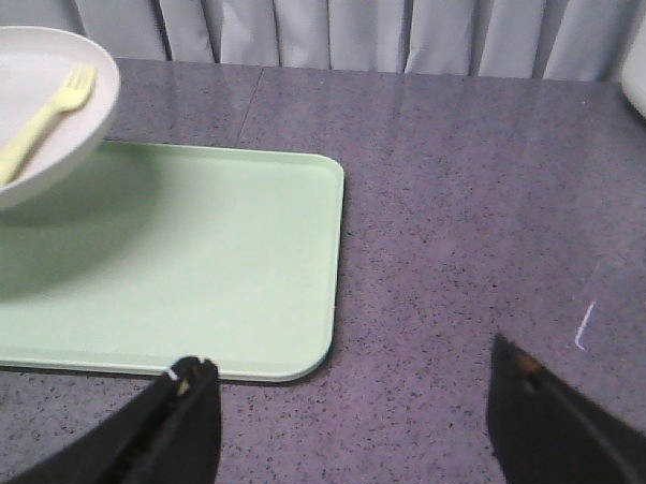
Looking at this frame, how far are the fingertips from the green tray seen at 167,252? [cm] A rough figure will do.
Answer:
33
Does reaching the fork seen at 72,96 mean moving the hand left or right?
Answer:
left
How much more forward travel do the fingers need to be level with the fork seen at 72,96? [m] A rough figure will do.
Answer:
0.34
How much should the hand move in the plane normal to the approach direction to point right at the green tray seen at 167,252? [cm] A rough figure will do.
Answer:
14 to the left, 8 down
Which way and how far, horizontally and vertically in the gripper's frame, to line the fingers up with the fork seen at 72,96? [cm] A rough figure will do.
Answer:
22 to the left, 3 up
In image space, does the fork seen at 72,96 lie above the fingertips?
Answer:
yes
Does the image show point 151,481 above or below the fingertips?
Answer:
below
